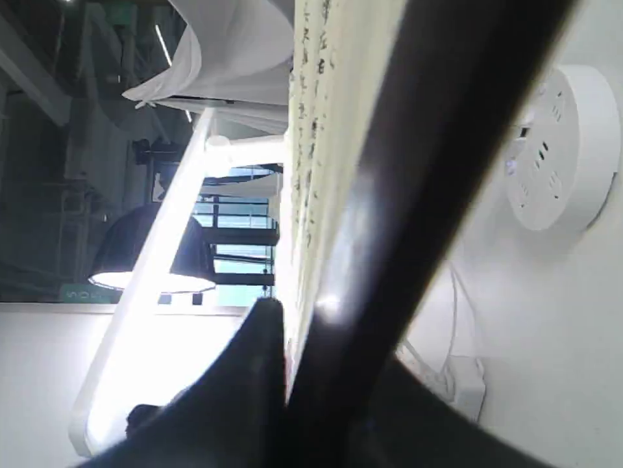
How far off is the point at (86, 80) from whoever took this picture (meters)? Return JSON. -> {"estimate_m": 4.823}
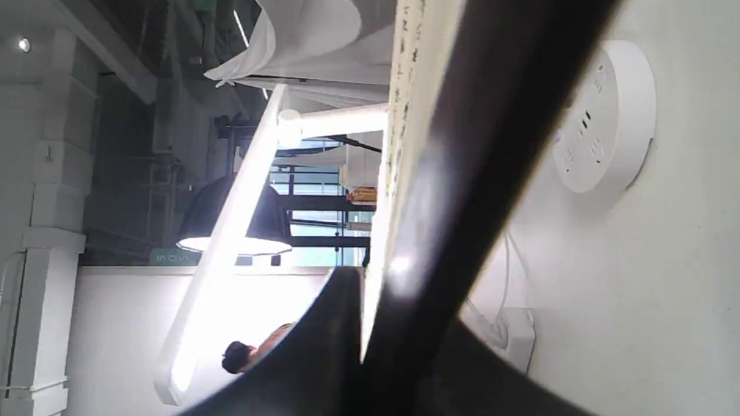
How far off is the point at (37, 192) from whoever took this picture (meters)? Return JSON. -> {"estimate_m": 3.410}
